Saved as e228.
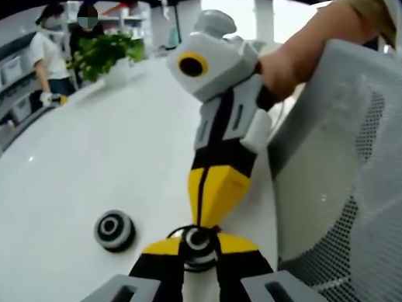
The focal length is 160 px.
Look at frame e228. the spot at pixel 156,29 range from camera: 158.2 inches
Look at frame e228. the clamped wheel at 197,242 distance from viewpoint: 4.6 inches
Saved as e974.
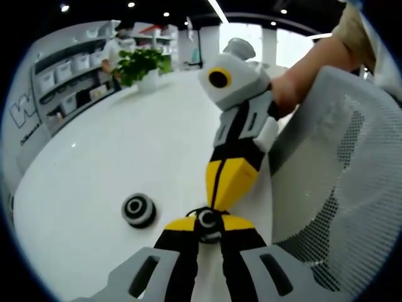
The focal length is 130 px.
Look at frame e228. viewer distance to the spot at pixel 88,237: 5.3 inches
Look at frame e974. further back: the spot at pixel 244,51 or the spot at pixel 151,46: the spot at pixel 151,46
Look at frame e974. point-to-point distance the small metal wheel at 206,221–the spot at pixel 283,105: 7.1 inches
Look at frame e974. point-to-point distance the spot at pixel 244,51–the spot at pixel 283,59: 222.7 inches
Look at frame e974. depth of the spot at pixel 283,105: 6.3 inches
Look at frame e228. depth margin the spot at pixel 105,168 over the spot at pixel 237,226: 3.1 inches
